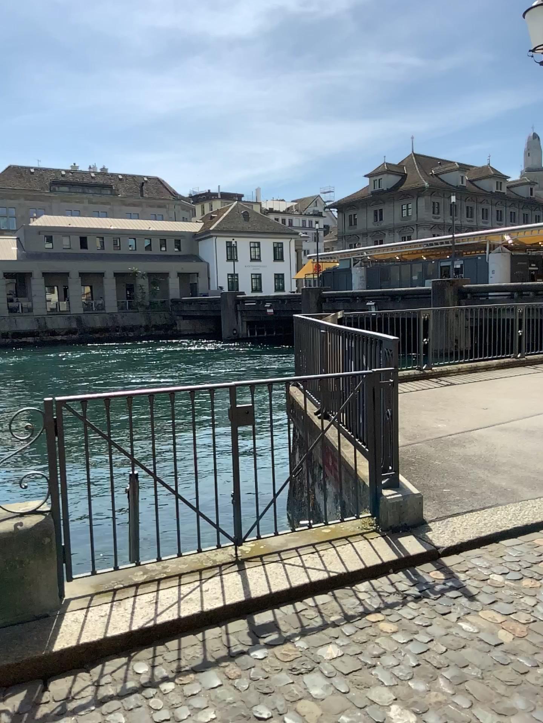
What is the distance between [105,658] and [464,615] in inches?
64.5

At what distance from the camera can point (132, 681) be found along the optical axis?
2.49 m

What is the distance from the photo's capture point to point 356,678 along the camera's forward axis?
2.39m

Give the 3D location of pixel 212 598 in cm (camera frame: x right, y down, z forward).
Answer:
(-31, 123, 310)

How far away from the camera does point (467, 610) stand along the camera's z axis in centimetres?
283

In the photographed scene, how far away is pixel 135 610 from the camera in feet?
9.89

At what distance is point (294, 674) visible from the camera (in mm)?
2439

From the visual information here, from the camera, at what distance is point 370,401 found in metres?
3.99

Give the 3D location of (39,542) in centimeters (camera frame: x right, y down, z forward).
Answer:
(-114, 90, 294)

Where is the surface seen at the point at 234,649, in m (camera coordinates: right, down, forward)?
(-0.17, 1.28, 2.65)

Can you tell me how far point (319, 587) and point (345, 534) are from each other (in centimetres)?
64

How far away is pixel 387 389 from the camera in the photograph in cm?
403

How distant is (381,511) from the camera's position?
12.8 feet

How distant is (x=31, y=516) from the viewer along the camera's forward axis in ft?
9.59
